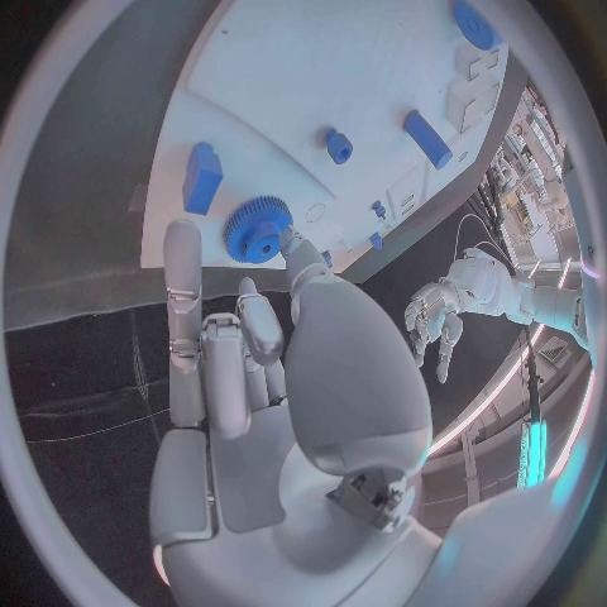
I wonder if the gear @ (258,233) is further away from the camera than point (423,171). True or false?

false

I wonder if point (226,154) is further away from the camera than point (440,406). True or false?

false

I wonder if point (178,205) is further away from the camera than point (269,269). True or false?

false

